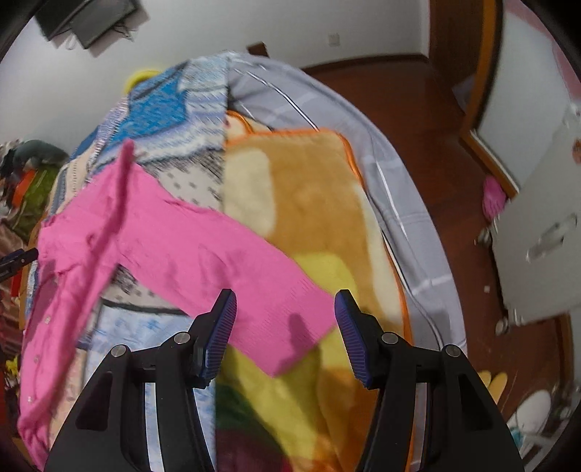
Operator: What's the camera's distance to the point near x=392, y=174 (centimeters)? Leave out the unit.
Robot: 26.7
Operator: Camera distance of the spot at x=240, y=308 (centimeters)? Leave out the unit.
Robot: 20.1
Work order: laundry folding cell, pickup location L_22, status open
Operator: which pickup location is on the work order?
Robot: L_22
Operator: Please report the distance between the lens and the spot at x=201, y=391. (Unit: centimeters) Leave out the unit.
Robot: 14.7
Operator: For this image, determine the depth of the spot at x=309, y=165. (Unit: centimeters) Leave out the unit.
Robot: 25.8
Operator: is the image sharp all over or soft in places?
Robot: It's a bit soft and noisy, especially toward the edges.
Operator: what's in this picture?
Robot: A wide-angle indoor view of a pink garment and some patterned and yellow fabrics spread out on what looks like a bed, with black gripper fingers at the bottom and a brown floor to the right.
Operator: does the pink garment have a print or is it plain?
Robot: It looks plain, with no obvious print.
